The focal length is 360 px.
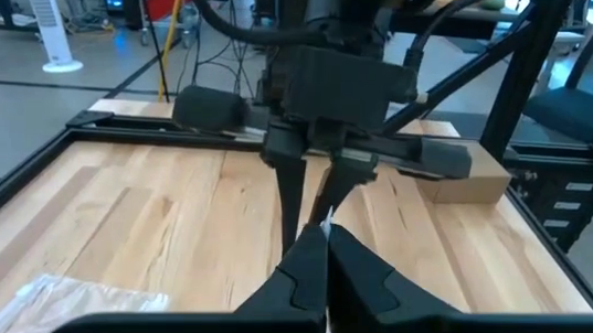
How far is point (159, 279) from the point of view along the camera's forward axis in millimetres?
384

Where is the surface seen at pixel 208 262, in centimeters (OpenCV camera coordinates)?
(-10.3, 11.2, 41.0)

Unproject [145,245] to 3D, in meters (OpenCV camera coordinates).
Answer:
(-0.183, 0.095, 0.425)

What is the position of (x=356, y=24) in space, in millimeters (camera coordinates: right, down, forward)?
(36, -87, 223)

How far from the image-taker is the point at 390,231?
479mm

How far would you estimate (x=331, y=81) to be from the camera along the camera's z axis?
0.18 m

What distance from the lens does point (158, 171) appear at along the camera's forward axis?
55.9cm

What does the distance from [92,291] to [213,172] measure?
249 millimetres

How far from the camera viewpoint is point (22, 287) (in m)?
0.36

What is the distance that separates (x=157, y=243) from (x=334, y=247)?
39.4 centimetres

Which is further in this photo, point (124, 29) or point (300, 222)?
point (124, 29)

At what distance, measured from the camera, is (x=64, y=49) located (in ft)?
9.93

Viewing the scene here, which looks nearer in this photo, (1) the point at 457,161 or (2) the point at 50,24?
(1) the point at 457,161

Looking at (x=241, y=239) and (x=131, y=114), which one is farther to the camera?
(x=131, y=114)

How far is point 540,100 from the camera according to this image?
179.2 centimetres

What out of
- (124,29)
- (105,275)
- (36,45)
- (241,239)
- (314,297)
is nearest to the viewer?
(314,297)

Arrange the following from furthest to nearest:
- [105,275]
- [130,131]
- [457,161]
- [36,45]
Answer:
[36,45] → [130,131] → [105,275] → [457,161]

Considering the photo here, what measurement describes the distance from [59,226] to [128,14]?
4429 millimetres

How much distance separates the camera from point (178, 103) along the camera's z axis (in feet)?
0.71

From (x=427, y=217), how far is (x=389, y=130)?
172mm

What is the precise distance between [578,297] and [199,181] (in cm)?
50.6

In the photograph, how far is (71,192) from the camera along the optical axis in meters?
0.50

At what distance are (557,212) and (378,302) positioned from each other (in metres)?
0.77
